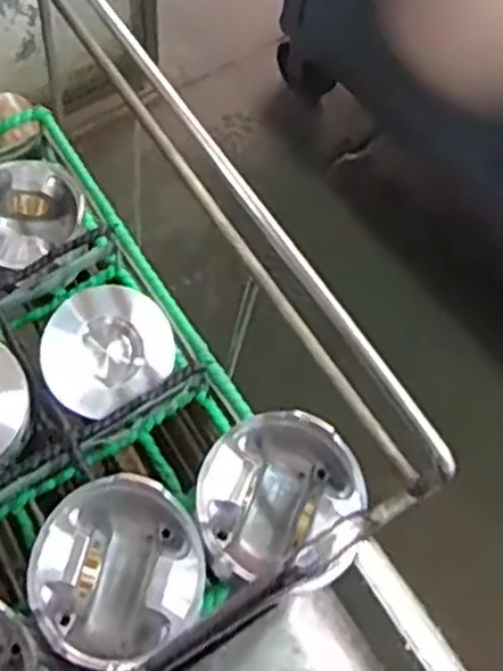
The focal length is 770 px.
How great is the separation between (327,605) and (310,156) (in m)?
1.15

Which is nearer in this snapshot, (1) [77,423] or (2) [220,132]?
(1) [77,423]

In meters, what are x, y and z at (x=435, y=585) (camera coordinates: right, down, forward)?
(0.312, 0.420, 1.456)

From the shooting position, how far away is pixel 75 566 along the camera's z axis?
0.52 m

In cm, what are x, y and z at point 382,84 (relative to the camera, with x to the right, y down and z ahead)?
(25.4, -48.3, 145.2)

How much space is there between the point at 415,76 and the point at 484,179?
8.86 inches

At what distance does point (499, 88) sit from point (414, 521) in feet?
2.56

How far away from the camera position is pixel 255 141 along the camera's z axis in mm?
1688

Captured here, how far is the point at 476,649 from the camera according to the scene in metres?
1.41

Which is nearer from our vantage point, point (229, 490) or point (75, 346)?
point (229, 490)

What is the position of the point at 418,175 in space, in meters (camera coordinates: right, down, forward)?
(0.324, -0.315, 1.508)

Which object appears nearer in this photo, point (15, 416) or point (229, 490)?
point (229, 490)

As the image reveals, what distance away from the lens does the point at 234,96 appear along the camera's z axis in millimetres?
1685

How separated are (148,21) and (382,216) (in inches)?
24.60

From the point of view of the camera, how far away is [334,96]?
1.62m

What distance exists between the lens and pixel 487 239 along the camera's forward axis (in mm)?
1444

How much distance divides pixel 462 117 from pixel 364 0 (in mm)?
280

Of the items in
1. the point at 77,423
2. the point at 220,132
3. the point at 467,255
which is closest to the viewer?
the point at 77,423

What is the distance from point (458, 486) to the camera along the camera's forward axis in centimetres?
147.1

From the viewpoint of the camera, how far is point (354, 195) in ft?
5.25

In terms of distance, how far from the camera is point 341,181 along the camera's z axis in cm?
161.4

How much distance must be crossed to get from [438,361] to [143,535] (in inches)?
40.66

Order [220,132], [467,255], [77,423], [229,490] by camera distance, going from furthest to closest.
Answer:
[220,132], [467,255], [77,423], [229,490]
